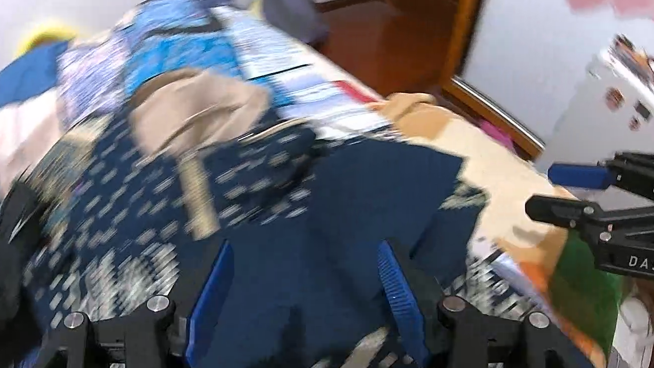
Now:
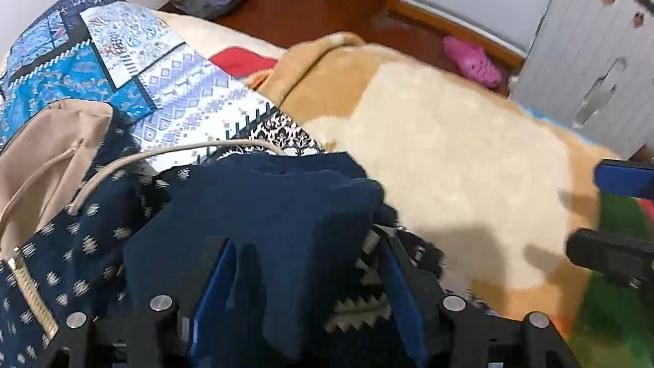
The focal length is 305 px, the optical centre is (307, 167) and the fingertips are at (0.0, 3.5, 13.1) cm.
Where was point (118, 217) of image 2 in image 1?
[302, 150]
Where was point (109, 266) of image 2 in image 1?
[290, 179]
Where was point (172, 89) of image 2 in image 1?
[304, 93]
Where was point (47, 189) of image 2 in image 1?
[211, 123]
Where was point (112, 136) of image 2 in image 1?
[270, 107]
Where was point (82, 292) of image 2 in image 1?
[257, 190]
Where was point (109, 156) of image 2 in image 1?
[268, 119]
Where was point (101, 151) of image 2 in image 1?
[260, 114]
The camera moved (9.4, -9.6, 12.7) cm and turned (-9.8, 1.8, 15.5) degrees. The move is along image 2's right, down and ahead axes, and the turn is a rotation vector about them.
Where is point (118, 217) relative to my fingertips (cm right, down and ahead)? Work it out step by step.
Same point in image 1: (302, 150)
Lens distortion: too large to triangulate
Depth ~ 16.4 cm
Right of the camera ~ -11.8 cm
Down from the camera ~ 3.2 cm
Offset = (right, down, depth) - fingertips = (-11.8, 3.2, 16.4) - (0.0, 3.5, 13.1) = (-11.8, -0.3, 3.3) cm
Is that point where the fingertips would close? no
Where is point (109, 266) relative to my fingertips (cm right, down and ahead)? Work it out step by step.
Same point in image 1: (290, 179)
Lens distortion: too large to triangulate
Depth ~ 16.1 cm
Right of the camera ~ -12.8 cm
Down from the camera ~ 6.4 cm
Offset = (right, down, depth) - fingertips = (-12.8, 6.4, 16.1) - (0.0, 3.5, 13.1) = (-12.8, 2.9, 3.0) cm
Is that point where the fingertips would close? no
